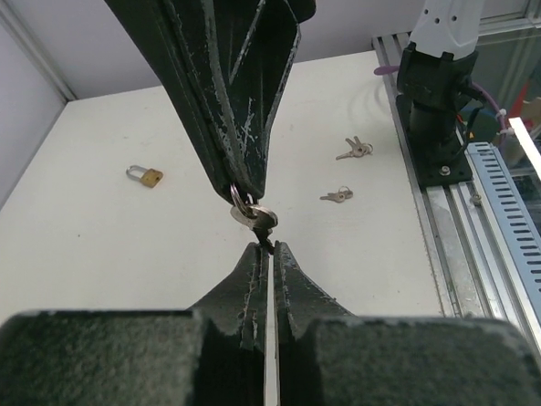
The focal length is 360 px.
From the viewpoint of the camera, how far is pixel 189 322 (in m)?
0.03

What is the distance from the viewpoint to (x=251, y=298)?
8.7 cm

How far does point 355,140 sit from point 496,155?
0.652ft

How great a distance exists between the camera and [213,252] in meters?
0.49

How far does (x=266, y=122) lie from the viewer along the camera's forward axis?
130 millimetres

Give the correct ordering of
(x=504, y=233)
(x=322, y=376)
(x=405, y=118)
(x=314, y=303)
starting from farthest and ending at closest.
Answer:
(x=405, y=118), (x=504, y=233), (x=314, y=303), (x=322, y=376)

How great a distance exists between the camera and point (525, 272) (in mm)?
391

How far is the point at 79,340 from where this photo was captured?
0.03 meters

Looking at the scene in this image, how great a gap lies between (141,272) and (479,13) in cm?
51.9

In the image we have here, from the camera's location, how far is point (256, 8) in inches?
5.04

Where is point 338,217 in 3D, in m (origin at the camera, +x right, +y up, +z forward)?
(0.093, -0.020, 0.484)

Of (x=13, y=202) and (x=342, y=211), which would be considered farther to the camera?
(x=13, y=202)

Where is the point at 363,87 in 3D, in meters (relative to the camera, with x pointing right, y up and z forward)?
(0.168, 0.209, 0.646)

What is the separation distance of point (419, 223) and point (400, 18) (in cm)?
47.9

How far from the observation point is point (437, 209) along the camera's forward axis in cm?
46.4

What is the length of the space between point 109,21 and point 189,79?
0.78m

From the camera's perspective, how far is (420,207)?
18.51 inches

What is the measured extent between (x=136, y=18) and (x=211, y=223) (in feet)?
1.41

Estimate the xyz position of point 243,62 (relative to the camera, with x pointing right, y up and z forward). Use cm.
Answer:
(-0.9, 4.8, 12.2)

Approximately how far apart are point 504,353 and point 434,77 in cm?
46.4

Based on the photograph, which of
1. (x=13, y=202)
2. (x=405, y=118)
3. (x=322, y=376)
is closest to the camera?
(x=322, y=376)

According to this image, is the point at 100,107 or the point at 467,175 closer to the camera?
the point at 467,175

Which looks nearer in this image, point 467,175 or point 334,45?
point 467,175
